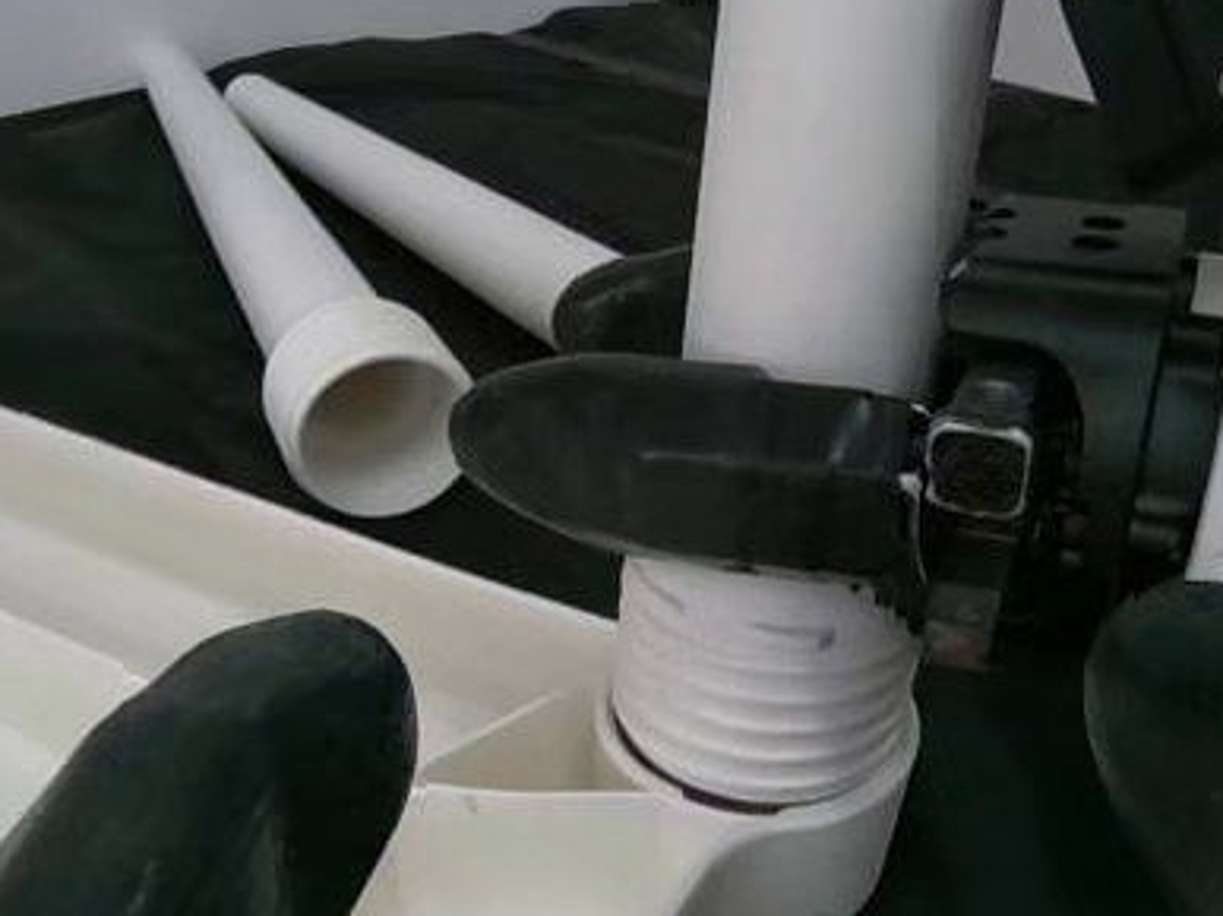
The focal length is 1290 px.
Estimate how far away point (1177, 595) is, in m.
0.097
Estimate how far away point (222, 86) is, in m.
0.611
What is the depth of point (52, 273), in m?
0.462
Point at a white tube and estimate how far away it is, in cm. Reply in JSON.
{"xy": [497, 247], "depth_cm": 42.2}
